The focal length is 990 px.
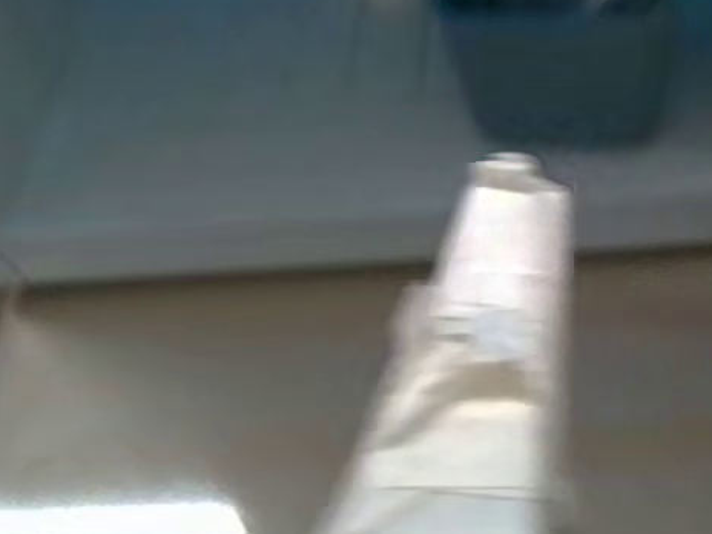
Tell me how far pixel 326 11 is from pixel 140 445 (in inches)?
8.02

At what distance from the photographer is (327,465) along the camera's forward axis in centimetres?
40.7

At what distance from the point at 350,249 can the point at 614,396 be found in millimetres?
124

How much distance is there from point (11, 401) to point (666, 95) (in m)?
0.303

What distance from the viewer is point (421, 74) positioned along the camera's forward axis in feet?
1.415

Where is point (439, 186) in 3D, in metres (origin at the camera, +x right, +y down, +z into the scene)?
(0.034, -0.032, 0.401)

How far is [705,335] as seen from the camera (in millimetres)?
390

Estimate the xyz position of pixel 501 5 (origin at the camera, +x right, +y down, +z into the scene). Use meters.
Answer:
(0.052, -0.094, 0.357)

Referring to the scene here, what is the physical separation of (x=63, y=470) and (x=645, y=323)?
0.799 feet

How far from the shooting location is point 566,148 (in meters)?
0.386

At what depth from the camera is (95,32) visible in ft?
1.611

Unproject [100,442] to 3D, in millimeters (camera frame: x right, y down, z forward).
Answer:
(-101, 72, 440)

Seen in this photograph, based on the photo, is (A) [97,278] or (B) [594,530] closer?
(B) [594,530]

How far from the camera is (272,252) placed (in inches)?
17.05

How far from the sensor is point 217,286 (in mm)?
465

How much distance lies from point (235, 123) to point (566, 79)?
156 mm

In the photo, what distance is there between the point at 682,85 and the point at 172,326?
24.1cm

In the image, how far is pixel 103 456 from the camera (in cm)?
43.6

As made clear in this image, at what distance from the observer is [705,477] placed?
361mm
